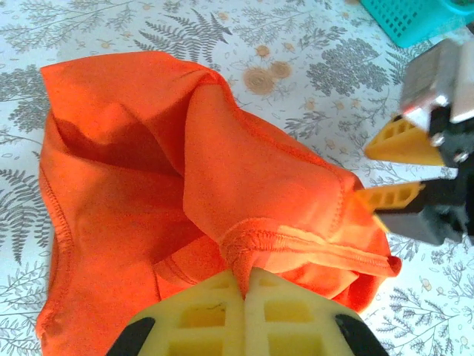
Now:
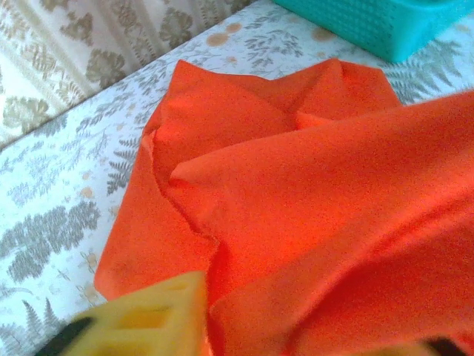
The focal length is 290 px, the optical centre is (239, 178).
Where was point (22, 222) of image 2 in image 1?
[25, 70]
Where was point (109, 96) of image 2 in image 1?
out of view
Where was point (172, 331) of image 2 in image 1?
on the gripper
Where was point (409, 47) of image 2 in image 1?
[416, 37]
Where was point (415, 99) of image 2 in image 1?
hidden
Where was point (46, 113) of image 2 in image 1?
out of view
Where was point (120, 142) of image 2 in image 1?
[147, 23]
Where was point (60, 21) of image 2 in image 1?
out of view
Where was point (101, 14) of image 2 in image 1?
out of view
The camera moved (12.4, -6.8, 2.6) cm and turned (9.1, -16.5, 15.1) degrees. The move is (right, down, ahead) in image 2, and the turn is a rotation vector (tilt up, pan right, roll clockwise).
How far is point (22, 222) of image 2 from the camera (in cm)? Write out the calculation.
Match in image 1: (25, 70)
Lens distortion: small
Corrected for the turn = (25, 70) rotated by (-9.1, 16.5, -15.1) degrees = (126, 170)
Shift in x = 126 − 22 = 104 px
Pixels from centre = 126 − 239 = -113 px
Depth = (focal length × move right − pixels from centre × move ahead) / shift = (290 × 12.4 − (-113) × 2.6) / 104 = (3596 − (-293.8)) / 104 = 3889.8 / 104 = 37.4 cm
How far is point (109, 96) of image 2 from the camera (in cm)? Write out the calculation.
Match in image 1: out of view, so can't triangulate
Estimated depth ≈ 47.4 cm
